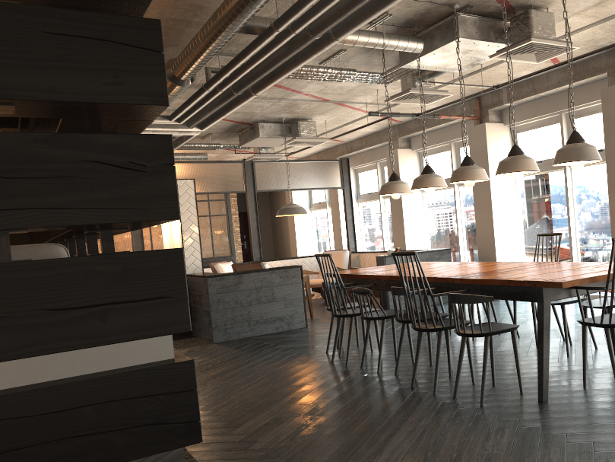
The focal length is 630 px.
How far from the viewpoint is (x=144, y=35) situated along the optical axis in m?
2.37

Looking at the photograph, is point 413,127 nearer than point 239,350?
No

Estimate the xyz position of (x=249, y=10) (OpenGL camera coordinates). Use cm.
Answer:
(-37, 152, -471)

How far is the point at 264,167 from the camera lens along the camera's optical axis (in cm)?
1303

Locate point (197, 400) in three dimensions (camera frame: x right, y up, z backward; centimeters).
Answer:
(-36, -59, -237)

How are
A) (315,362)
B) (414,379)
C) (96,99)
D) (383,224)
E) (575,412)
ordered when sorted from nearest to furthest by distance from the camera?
(96,99) < (575,412) < (414,379) < (315,362) < (383,224)

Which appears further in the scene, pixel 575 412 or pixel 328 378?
pixel 328 378

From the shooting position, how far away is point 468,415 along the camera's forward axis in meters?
3.81

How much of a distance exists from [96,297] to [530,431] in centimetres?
232

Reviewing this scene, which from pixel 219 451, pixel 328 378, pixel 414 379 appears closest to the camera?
pixel 219 451

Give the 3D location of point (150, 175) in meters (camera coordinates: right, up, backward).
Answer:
(-0.50, 0.18, -2.35)

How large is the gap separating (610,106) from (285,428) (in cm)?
526

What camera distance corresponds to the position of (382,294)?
927 centimetres

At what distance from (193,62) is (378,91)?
11.1ft

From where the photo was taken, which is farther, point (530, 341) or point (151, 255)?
point (530, 341)

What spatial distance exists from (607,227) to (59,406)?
282 inches

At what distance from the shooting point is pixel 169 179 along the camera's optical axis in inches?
93.4

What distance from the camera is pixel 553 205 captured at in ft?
28.4

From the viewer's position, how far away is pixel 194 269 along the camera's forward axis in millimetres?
9445

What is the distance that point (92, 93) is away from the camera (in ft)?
7.56

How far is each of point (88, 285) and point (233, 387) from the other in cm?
357

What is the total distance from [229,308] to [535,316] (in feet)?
13.6

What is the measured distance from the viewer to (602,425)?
321cm
